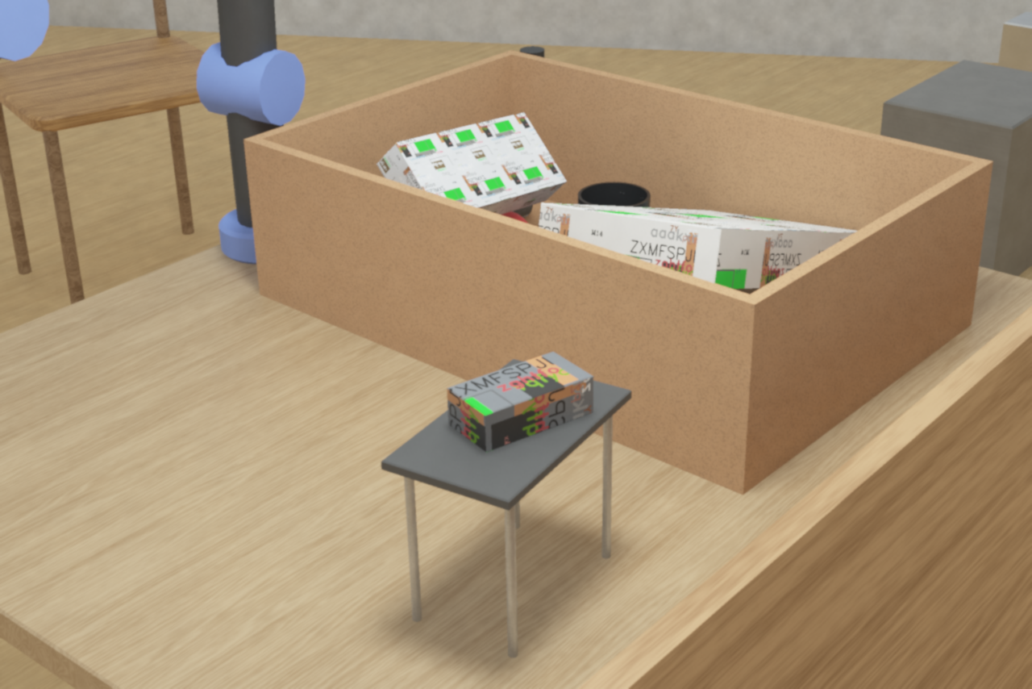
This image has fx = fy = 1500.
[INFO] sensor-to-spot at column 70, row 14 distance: 5.10 metres
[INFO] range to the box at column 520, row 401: 1.01 metres
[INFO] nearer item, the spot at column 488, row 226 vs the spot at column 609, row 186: The spot at column 488, row 226
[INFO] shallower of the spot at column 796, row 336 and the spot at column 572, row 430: The spot at column 572, row 430
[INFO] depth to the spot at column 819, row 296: 1.21 metres
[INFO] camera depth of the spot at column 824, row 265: 1.20 metres
